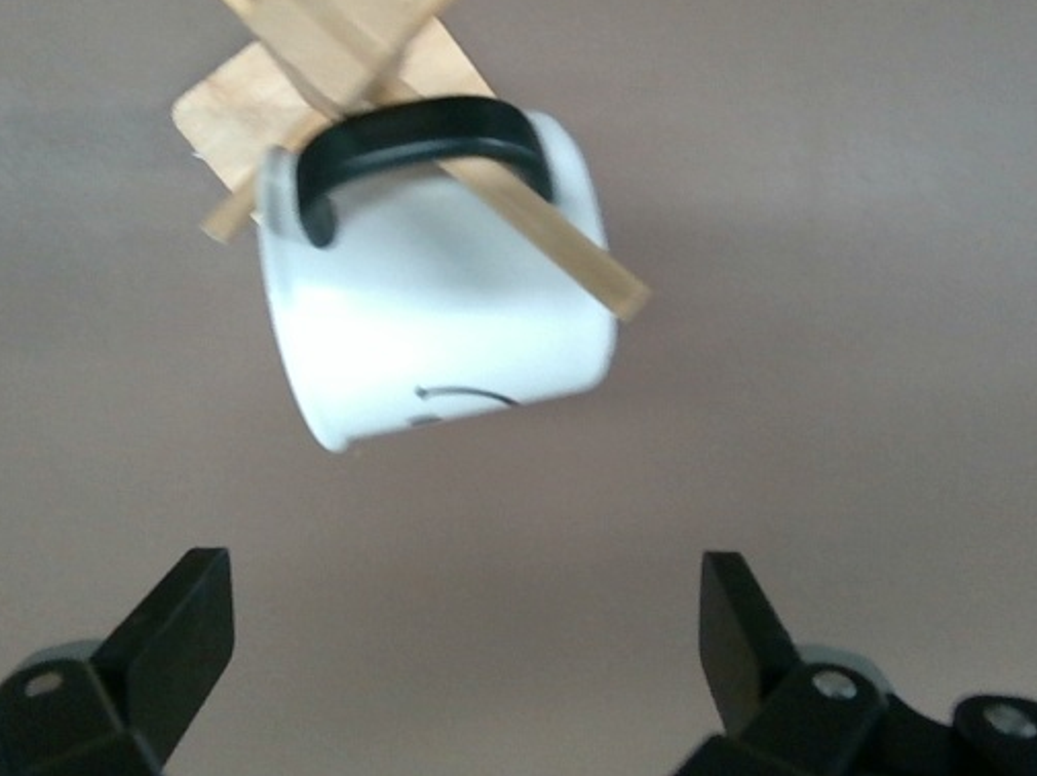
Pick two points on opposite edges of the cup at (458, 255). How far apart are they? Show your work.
Real size ≈ 9.6 cm
Endpoints: (269, 302), (600, 221)
Size in the image = √((600 - 269)² + (302 - 221)²) = 341 px
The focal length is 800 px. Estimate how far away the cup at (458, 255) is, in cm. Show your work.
Depth = focal length · real size / size in the image = 800 · 9.6 / 341 = 22.5 cm
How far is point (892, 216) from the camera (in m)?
0.556
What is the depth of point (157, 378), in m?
0.484
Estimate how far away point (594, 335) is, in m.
0.226
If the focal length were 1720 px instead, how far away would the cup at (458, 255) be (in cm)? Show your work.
Depth = focal length · real size / size in the image = 1720 · 9.6 / 341 = 48.4 cm
